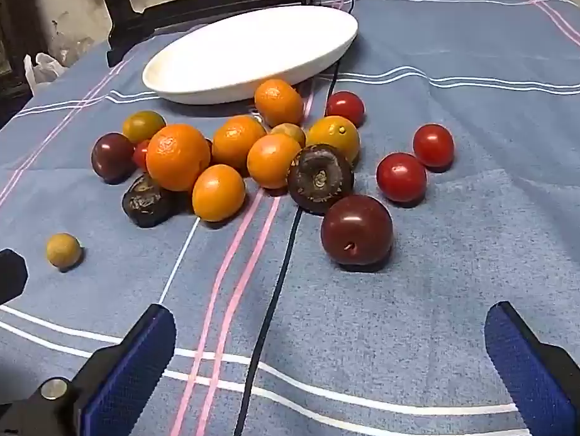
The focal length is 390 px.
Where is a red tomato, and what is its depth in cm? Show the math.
Pixel: (400, 176)
Endpoints: (401, 152), (401, 203)
Apparent span = 203 - 152 = 51 px
Physical span: about 3.2 cm
Depth = focal length * physical span / apparent span = 390 * 3.2 / 51 = 24.5 cm
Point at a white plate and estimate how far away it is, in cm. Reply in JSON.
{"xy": [219, 63], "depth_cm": 45.7}
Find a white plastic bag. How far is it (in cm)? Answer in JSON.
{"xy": [47, 68], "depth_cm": 104.9}
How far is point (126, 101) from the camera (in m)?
0.426
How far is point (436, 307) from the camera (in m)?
0.189
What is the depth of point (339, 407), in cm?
15.7
